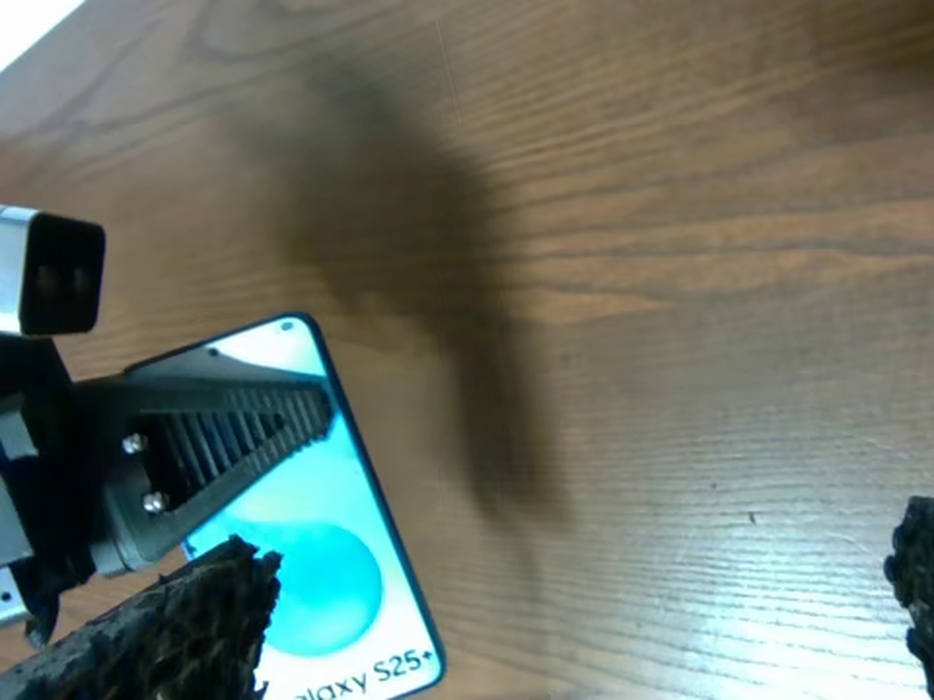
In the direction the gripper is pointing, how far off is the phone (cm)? 9.9 centimetres
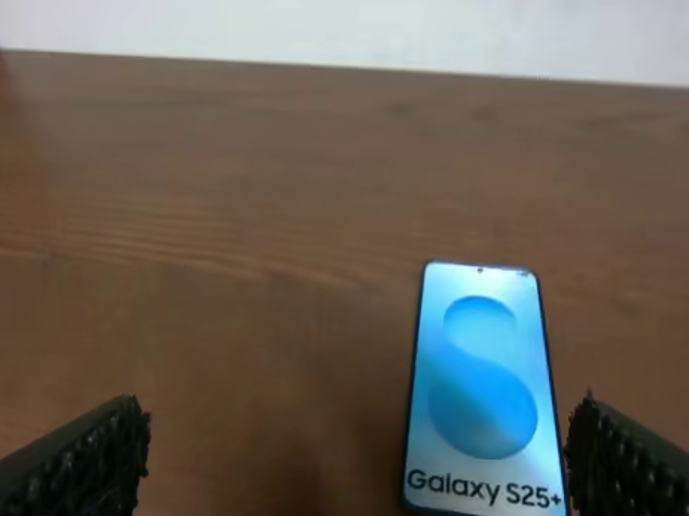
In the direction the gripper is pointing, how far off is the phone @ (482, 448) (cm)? 9.4 centimetres
